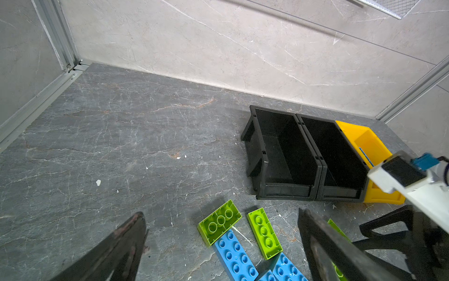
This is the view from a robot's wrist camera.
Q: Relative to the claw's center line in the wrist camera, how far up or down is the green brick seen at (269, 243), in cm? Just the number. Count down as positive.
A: +17.3
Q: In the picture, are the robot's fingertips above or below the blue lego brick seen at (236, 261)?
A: Above
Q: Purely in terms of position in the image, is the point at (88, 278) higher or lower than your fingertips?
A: Lower
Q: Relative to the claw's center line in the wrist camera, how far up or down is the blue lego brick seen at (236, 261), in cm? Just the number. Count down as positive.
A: +15.9
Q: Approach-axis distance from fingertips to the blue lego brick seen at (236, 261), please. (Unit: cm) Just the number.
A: 5.8
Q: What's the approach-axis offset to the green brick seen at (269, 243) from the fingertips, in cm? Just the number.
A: 8.9
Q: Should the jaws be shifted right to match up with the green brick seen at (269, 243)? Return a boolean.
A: True
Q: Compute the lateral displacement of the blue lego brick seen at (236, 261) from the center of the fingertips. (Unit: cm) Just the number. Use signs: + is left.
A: -1.7
